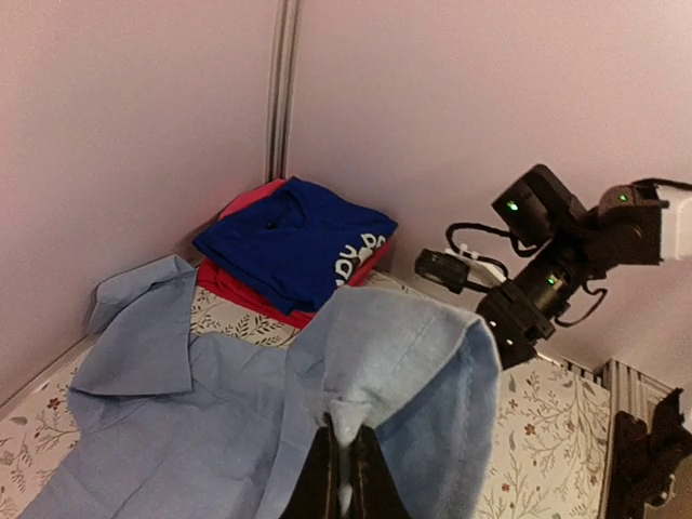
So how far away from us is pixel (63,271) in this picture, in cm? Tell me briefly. About 37.1 cm.
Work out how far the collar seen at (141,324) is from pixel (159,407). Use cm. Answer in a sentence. That's roughly 11.7 cm.
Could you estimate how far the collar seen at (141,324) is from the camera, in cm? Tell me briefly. Maybe 43.5 cm.
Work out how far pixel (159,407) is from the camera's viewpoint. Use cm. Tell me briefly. 37.6 cm or so.
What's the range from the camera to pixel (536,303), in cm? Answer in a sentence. I'd say 30.3 cm.
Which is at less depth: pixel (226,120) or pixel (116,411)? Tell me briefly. Pixel (116,411), by the look of it.
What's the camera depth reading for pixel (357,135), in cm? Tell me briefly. 59.1 cm.
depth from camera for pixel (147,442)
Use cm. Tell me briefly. Looks like 34.2 cm.
